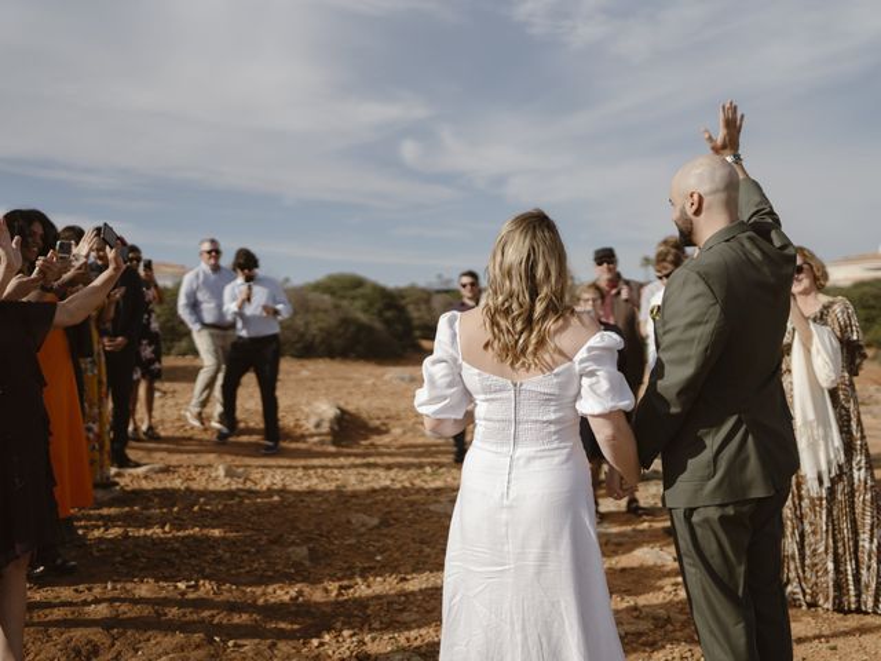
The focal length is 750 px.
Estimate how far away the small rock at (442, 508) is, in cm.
682.4
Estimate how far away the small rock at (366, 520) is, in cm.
625.0
